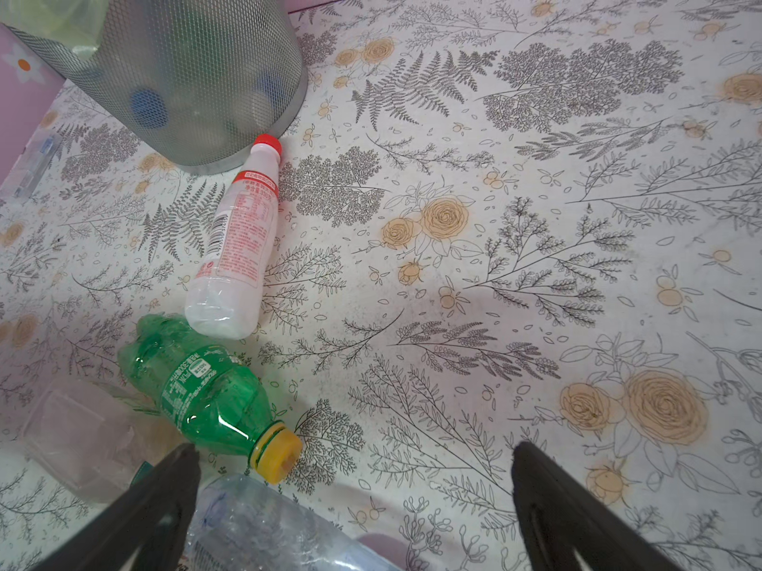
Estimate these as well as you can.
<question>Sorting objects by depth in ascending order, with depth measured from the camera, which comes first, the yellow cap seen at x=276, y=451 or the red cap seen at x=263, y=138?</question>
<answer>the yellow cap</answer>
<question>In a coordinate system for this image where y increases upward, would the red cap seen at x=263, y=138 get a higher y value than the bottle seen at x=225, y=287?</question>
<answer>yes</answer>
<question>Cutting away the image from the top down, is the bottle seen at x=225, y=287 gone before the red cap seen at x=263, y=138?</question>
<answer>no</answer>
